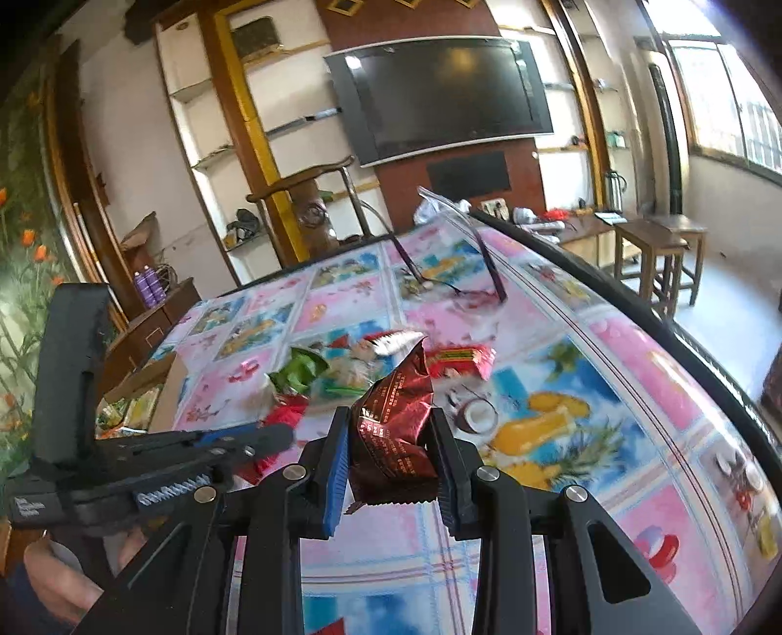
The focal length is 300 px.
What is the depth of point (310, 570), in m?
0.13
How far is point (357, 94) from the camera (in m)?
1.12
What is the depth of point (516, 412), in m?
0.19
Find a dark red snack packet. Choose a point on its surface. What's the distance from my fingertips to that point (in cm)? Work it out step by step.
Where the fingertips would meet: at (388, 420), depth ≈ 12.9 cm
Dark red snack packet: at (389, 468), depth ≈ 9.4 cm
Ahead = object depth - fingertip depth = 9.4 - 12.9 = -3.5 cm
Right of the fingertips ≈ 0.0 cm
Down from the fingertips ≈ 0.8 cm
Total distance = √(ahead² + right² + down²) = √((-3.5)² + 0.0² + 0.8²) = 3.6 cm
